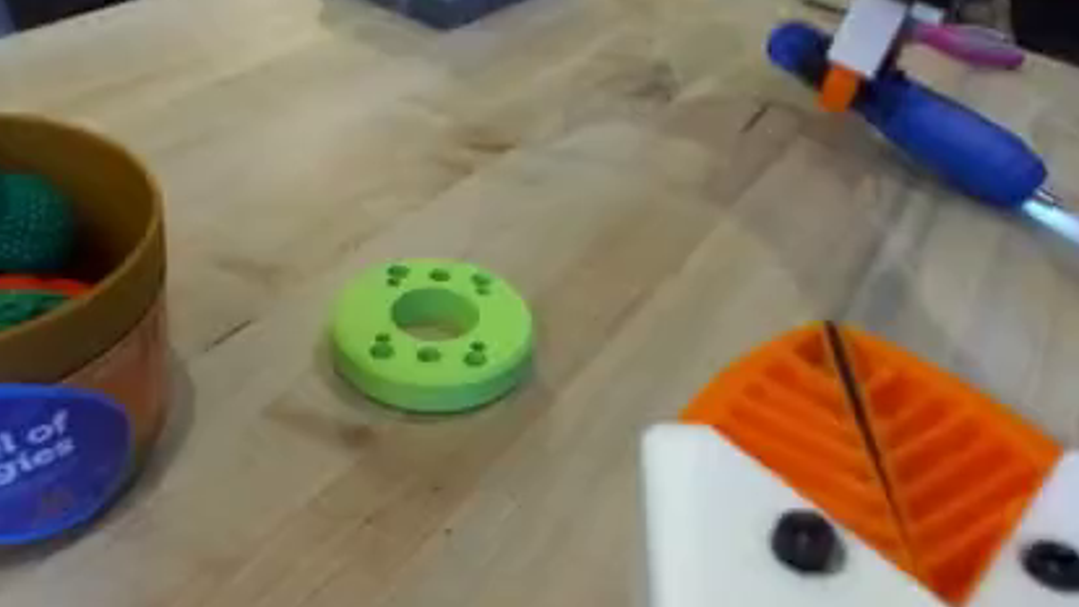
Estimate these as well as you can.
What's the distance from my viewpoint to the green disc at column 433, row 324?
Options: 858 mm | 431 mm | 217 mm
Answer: 431 mm
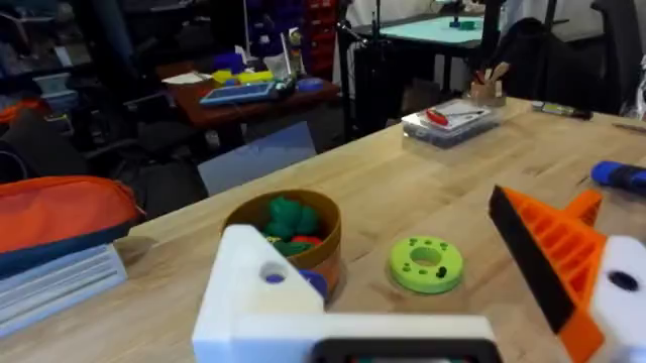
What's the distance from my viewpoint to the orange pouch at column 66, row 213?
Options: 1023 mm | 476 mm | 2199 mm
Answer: 476 mm
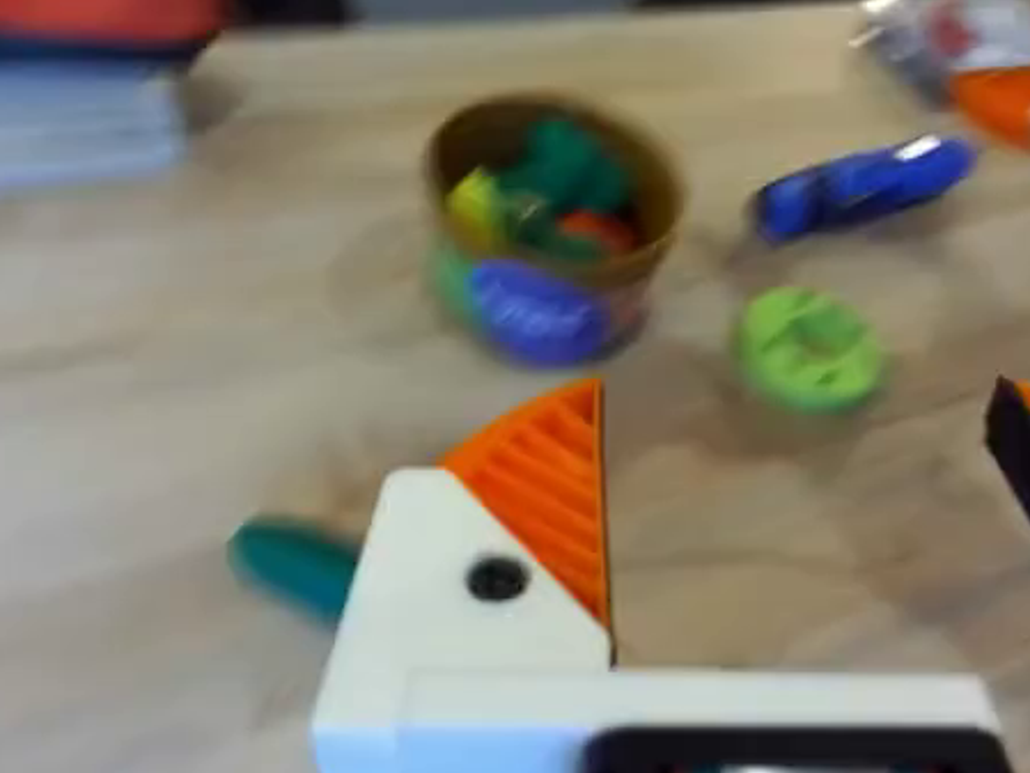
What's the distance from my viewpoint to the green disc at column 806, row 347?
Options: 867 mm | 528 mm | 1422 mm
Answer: 528 mm
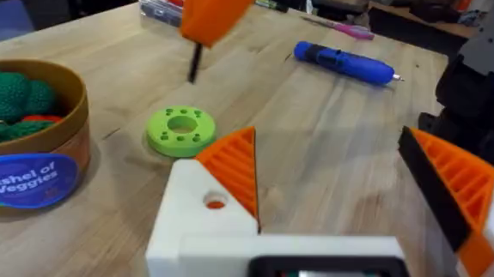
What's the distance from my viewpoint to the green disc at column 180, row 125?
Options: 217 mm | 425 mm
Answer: 425 mm
